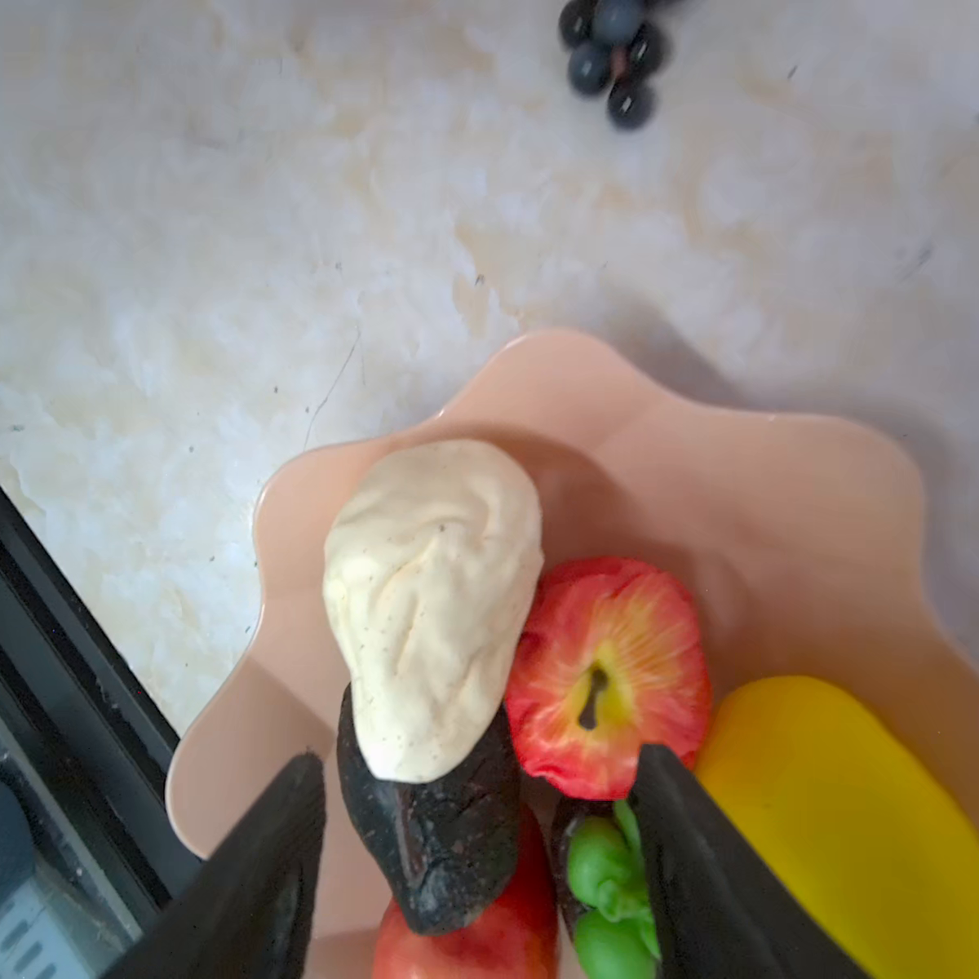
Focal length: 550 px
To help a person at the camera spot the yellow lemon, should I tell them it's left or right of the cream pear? right
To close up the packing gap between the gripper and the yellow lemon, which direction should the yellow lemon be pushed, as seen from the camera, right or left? left
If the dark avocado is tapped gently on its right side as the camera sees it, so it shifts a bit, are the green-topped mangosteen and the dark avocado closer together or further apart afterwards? further apart
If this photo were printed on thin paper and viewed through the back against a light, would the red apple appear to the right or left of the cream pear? left
